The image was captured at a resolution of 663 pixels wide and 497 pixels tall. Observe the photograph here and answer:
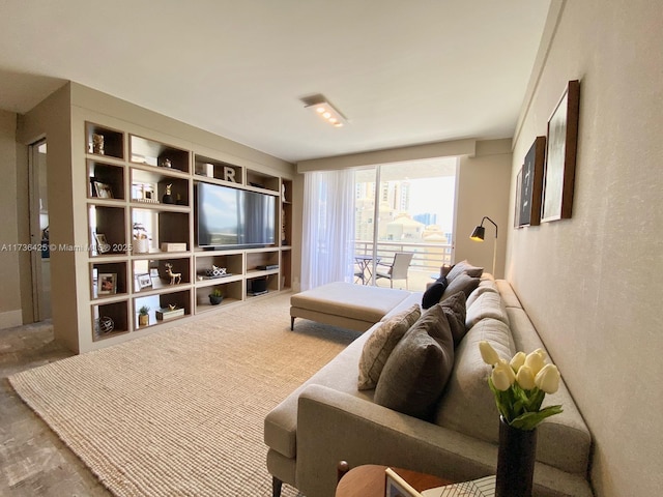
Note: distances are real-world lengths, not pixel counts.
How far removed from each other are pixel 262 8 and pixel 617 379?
2.13 meters

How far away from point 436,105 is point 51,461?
365 centimetres

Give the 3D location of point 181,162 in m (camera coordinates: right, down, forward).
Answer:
(-1.83, -1.06, 3.34)

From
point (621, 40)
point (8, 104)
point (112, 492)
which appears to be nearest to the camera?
point (621, 40)

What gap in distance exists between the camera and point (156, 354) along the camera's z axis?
2.49 m

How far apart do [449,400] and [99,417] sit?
204 cm

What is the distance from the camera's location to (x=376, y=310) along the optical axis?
2656 mm

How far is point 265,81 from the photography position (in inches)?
88.9

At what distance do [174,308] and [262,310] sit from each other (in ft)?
3.59

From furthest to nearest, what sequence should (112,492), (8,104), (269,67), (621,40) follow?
(8,104) → (269,67) → (112,492) → (621,40)

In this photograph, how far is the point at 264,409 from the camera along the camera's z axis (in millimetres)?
1805

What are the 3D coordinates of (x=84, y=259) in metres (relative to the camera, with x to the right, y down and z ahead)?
(-2.21, 0.10, 2.45)

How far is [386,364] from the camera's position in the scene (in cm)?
108

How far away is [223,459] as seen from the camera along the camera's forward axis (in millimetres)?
1414

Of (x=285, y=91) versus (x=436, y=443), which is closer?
(x=436, y=443)

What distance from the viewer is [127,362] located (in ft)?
7.65

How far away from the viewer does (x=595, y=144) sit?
83 centimetres

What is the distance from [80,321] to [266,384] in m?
1.83

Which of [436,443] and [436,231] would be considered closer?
[436,443]

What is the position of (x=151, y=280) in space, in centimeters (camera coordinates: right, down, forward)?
(-209, 37, 318)

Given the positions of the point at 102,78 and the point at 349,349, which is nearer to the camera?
the point at 349,349

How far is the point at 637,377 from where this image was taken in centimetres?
54

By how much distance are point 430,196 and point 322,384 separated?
4.56m
